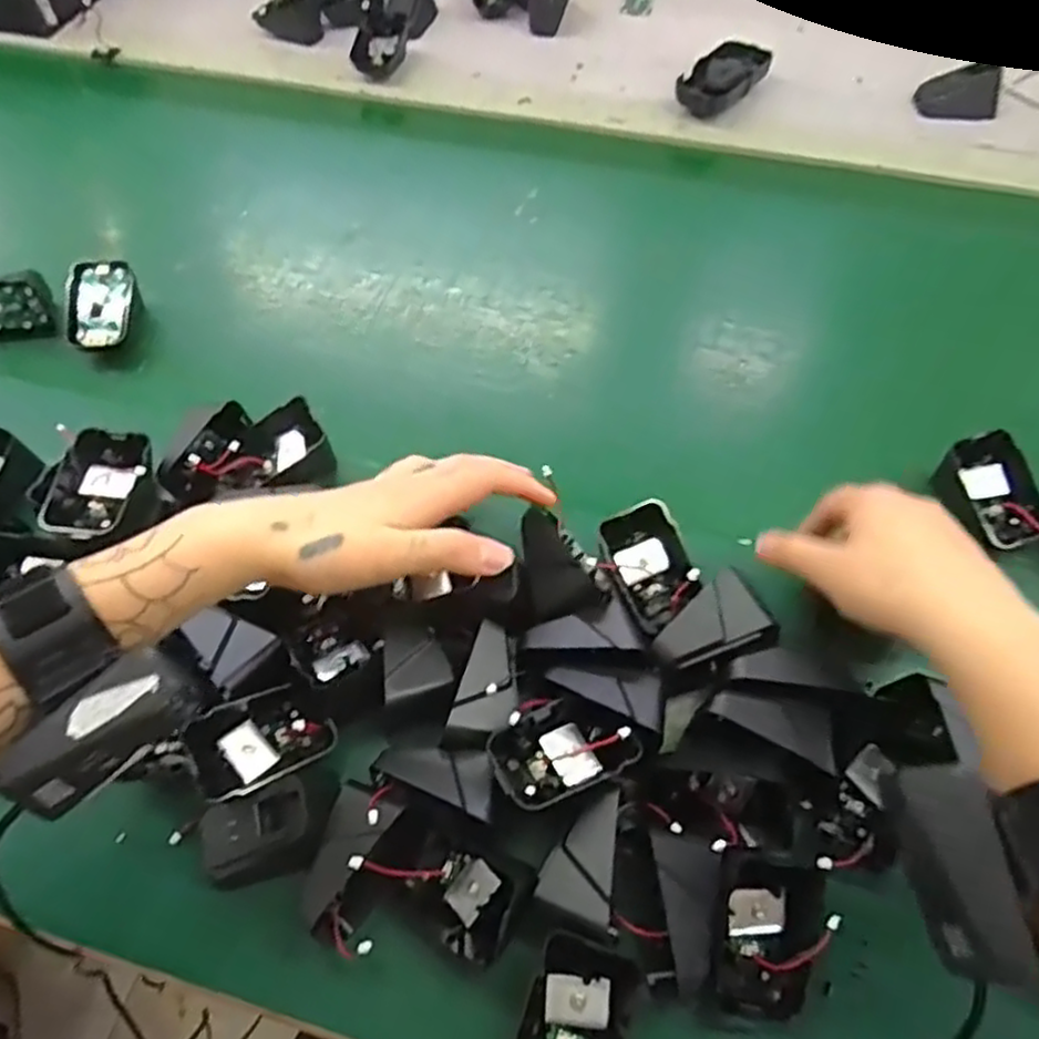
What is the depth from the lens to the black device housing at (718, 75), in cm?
69.3
